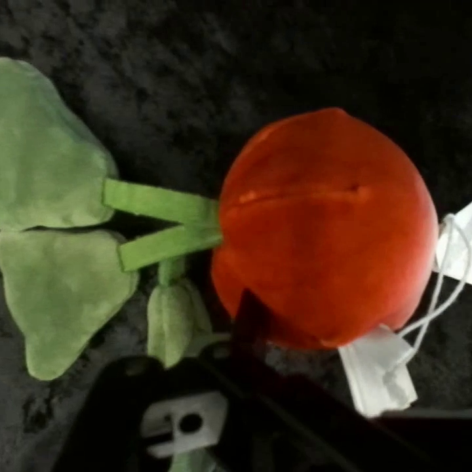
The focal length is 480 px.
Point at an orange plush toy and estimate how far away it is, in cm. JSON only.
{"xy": [328, 220], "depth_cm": 13.6}
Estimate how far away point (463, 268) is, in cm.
19.7
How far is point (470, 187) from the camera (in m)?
0.195
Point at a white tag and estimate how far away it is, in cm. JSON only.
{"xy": [381, 384], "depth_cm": 14.9}
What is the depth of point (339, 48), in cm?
18.7
